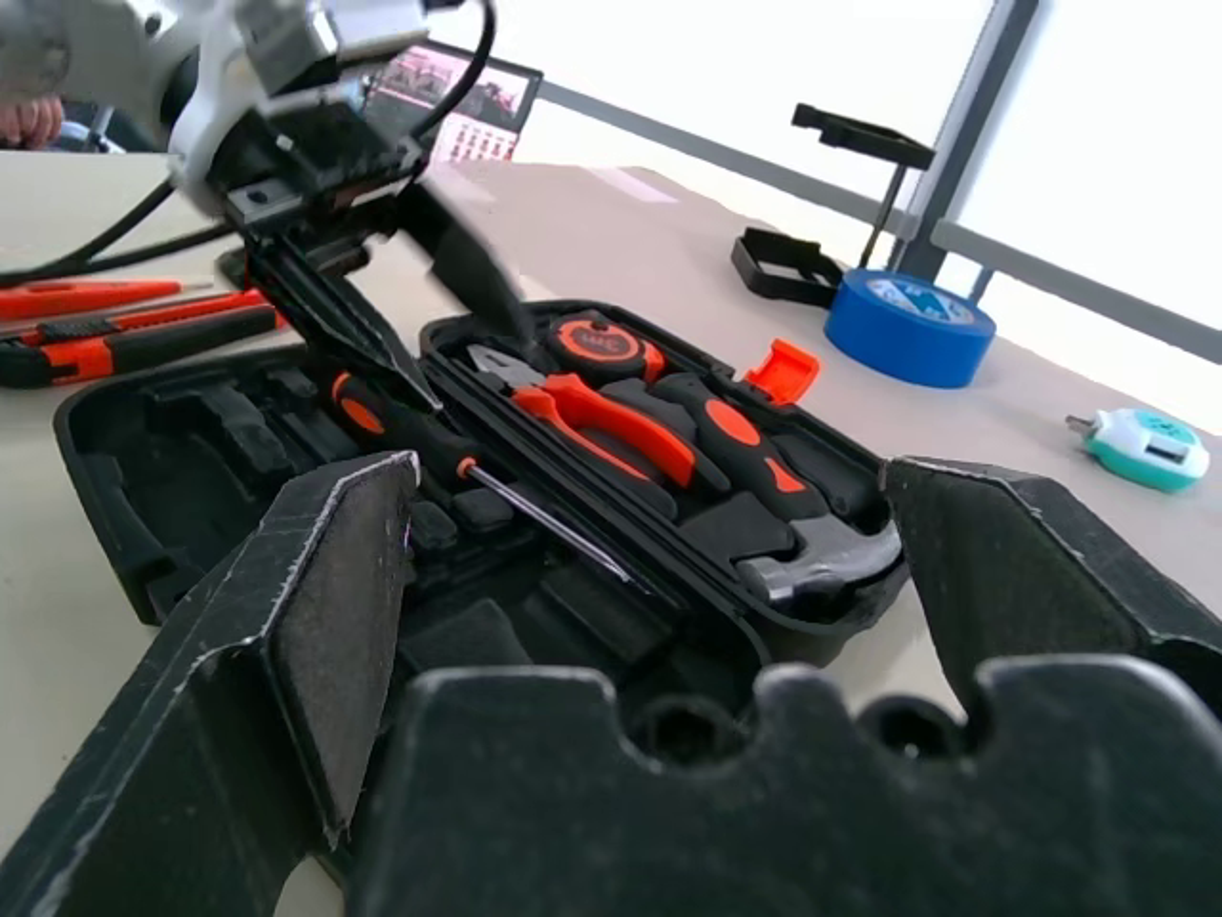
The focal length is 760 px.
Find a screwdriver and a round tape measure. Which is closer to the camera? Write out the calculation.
Screwdriver: at (447, 453), depth: about 28.7 cm
Round tape measure: at (902, 325), depth: about 52.9 cm
Depths: 28.7 < 52.9
Closer: screwdriver
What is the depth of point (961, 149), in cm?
85.9
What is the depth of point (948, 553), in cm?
8.7
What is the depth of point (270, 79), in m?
0.22
